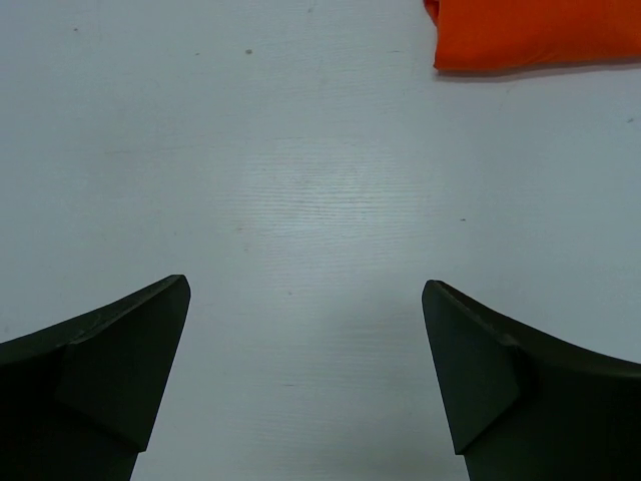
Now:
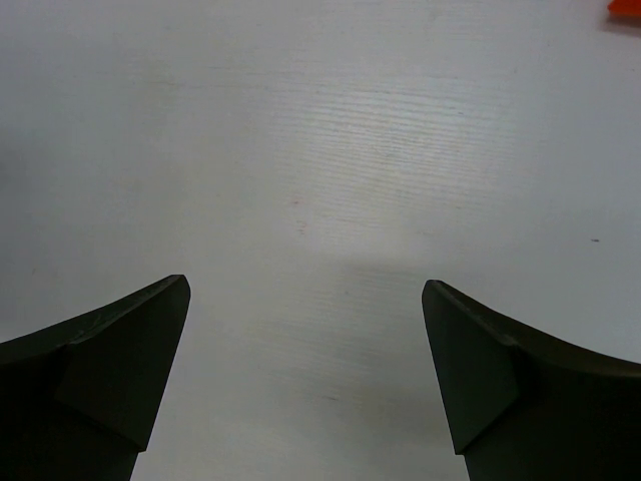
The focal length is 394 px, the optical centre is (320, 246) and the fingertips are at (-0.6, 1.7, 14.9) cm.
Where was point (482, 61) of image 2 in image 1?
[362, 110]
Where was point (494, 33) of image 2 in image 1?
[367, 90]
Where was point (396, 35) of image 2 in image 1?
[298, 98]
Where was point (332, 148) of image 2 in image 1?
[262, 183]
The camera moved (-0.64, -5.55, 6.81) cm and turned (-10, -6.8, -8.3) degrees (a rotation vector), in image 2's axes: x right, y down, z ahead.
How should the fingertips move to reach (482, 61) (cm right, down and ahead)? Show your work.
In image 1: (362, 110)
Lens distortion: small
Corrected for the turn = (362, 110) rotated by (10, 6.8, 8.3) degrees = (442, 35)
Disparity in x = 442 − 482 = -40 px
Pixels from centre = 442 − 320 = 122 px
Depth = (focal length × move right − pixels from centre × move ahead) / disparity = (394 × (-0.64) − 122 × 6.81) / (-40) = (-252.16 − 830.82) / (-40) = -1082.98 / (-40) = 27.1 cm
Right of the camera ≈ 11.2 cm
Down from the camera ≈ -12.8 cm
From the fingertips = (right, down, depth) − fingertips = (11.2, -12.8, 27.1) − (-0.6, 1.7, 14.9) = (11.8, -14.5, 12.2) cm
Between the fingers? no
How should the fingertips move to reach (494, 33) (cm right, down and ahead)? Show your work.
In image 1: (367, 90)
Lens distortion: small
Corrected for the turn = (367, 90) rotated by (10, 6.8, 8.3) degrees = (452, 12)
Disparity in x = 452 − 494 = -42 px
Pixels from centre = 452 − 320 = 132 px
Depth = (focal length × move right − pixels from centre × move ahead) / disparity = (394 × (-0.64) − 132 × 6.81) / (-42) = (-252.16 − 898.92) / (-42) = -1151.08 / (-42) = 27.4 cm
Right of the camera ≈ 12.3 cm
Down from the camera ≈ -15.0 cm
From the fingertips = (right, down, depth) − fingertips = (12.3, -15.0, 27.4) − (-0.6, 1.7, 14.9) = (12.9, -16.7, 12.5) cm
Between the fingers? no
